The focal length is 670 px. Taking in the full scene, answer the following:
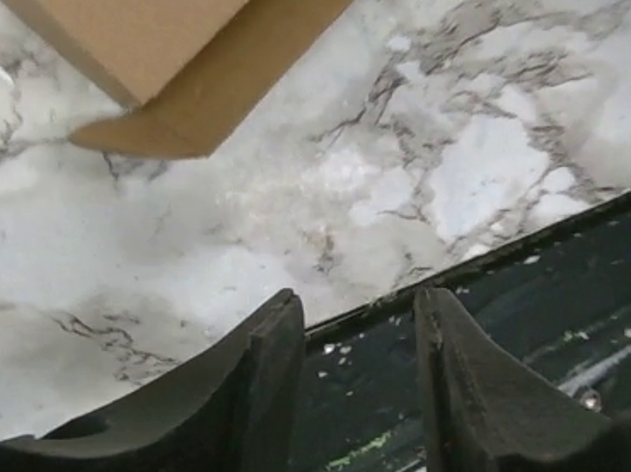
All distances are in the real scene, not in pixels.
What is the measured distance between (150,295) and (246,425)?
0.361 ft

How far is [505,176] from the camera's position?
25.1cm

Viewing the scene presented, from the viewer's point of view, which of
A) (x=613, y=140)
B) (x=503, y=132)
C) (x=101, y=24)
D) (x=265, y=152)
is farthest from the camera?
(x=613, y=140)

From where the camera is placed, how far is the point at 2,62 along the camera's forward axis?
17.8cm

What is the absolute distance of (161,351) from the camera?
207 mm

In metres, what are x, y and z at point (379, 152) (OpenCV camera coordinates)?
(0.022, -0.028, 0.226)

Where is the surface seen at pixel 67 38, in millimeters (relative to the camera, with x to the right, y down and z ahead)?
(-57, -46, 160)

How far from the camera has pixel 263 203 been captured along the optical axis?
21.3cm

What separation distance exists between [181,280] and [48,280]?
0.036 m

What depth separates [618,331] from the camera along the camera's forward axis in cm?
29.0

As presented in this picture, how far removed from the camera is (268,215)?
214 millimetres

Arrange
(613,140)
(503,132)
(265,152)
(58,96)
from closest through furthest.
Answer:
1. (58,96)
2. (265,152)
3. (503,132)
4. (613,140)

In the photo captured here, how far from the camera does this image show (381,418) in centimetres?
24.6

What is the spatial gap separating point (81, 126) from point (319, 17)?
0.239 feet

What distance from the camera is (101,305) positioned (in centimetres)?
19.8

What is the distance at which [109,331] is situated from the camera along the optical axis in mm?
200

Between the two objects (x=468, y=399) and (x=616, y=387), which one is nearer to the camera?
(x=468, y=399)

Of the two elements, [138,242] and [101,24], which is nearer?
[101,24]

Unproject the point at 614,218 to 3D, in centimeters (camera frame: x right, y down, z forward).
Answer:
(13.1, -0.7, 27.9)

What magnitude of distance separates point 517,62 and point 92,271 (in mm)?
165

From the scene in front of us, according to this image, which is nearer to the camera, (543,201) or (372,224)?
(372,224)

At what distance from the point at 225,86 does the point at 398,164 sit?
71 millimetres

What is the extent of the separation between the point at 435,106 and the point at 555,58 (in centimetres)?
6.0
